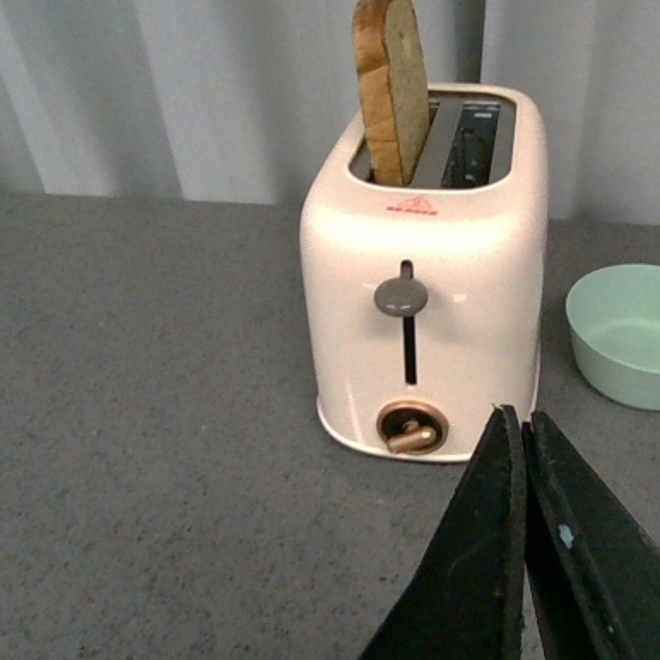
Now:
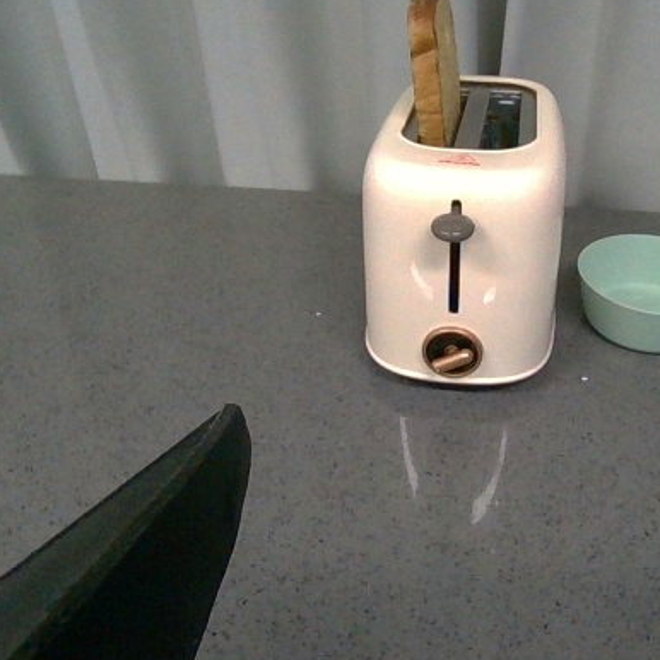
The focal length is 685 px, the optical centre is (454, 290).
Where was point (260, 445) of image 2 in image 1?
[187, 541]
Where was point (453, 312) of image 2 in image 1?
[411, 384]
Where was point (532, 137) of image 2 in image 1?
[506, 170]
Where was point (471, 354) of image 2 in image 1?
[433, 433]
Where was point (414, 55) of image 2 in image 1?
[362, 72]
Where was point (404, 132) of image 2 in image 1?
[352, 166]
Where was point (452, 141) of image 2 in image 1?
[412, 170]
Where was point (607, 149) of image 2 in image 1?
[605, 156]
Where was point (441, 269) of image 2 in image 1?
[394, 337]
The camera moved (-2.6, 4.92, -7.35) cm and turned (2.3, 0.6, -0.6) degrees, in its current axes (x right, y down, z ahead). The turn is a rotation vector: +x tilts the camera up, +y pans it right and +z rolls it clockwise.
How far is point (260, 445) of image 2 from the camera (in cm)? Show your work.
In image 1: (187, 541)
Lens distortion: small
With the camera's turn undone = (187, 541) rotated by (-2.3, -0.6, 0.6) degrees = (172, 571)
Parallax in y = 571 - 445 = 126 px
Pixels from centre = 571 - 290 = 281 px
Depth = (focal length · move down - pixels from centre · move ahead) / parallax = (685 · 4.92 - 281 · (-7.35)) / 126 = (3370.2 - (-2065.35)) / 126 = 5435.55 / 126 = 43.1 cm
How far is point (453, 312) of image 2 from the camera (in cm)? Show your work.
In image 1: (411, 384)
Lens distortion: small
With the camera's turn undone = (411, 384) rotated by (-2.3, -0.6, 0.6) degrees = (402, 412)
Parallax in y = 412 - 312 = 100 px
Pixels from centre = 412 - 290 = 122 px
Depth = (focal length · move down - pixels from centre · move ahead) / parallax = (685 · 4.92 - 122 · (-7.35)) / 100 = (3370.2 - (-896.7)) / 100 = 4266.9 / 100 = 42.7 cm
